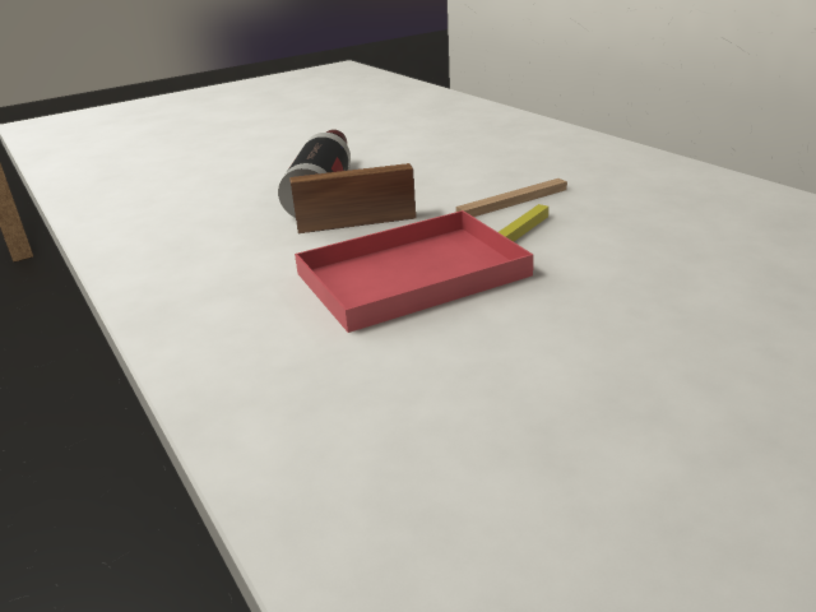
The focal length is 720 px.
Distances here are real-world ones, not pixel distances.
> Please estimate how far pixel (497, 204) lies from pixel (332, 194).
About 161 millimeters.
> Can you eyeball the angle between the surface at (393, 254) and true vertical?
About 88°.
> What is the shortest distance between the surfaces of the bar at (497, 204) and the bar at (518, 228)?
About 32 millimeters.
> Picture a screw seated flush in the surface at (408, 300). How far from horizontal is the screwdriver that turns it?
About 0°.
